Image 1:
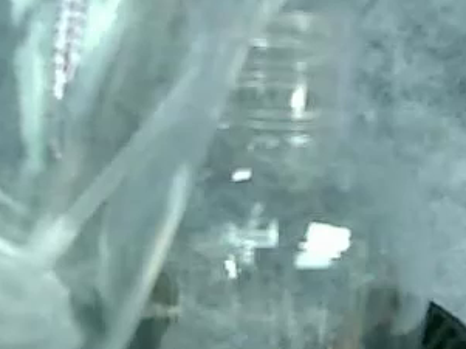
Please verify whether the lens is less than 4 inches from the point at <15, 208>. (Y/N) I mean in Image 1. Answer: N.
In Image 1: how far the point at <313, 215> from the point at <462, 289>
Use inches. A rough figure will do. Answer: ~1 inch.
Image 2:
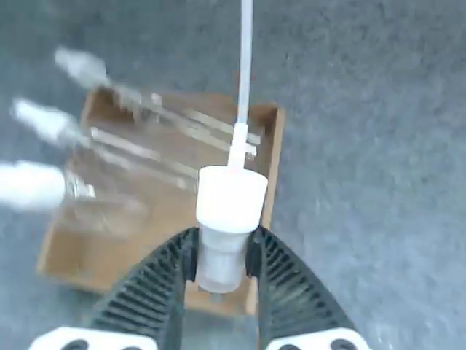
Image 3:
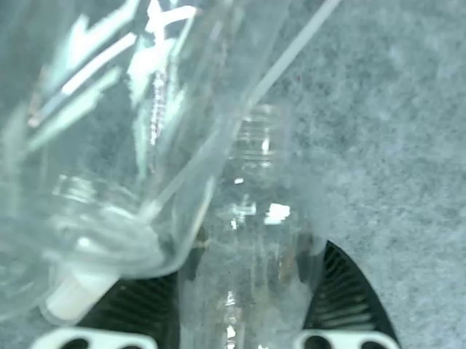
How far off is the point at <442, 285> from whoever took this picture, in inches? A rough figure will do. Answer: ~5 inches.
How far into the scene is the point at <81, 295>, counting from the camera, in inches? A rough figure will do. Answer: ~5 inches.
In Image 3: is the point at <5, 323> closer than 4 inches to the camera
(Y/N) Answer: N.
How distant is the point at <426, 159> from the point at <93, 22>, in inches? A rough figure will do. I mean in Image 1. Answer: ~2 inches.
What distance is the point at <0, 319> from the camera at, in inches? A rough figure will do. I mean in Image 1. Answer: ~5 inches.
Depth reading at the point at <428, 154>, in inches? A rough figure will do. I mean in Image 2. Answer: ~11 inches.
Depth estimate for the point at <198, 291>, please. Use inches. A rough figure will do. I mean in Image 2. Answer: ~10 inches.
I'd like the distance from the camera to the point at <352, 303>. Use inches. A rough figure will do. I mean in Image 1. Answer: ~5 inches.
